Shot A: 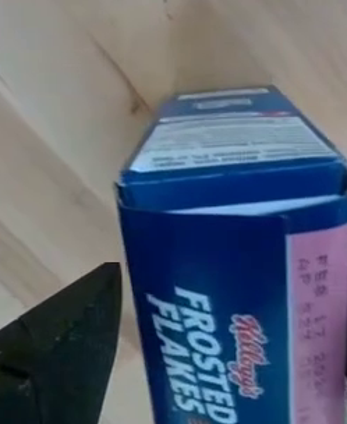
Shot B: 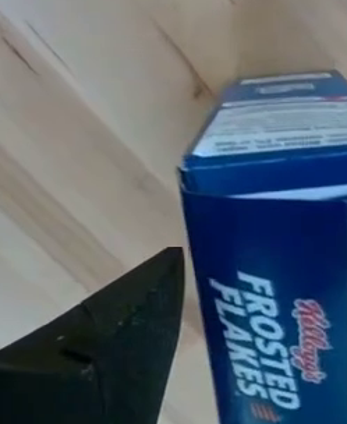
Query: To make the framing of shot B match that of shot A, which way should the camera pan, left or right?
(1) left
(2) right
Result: 2
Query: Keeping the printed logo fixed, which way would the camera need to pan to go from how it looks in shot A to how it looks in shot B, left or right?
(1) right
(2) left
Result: 2
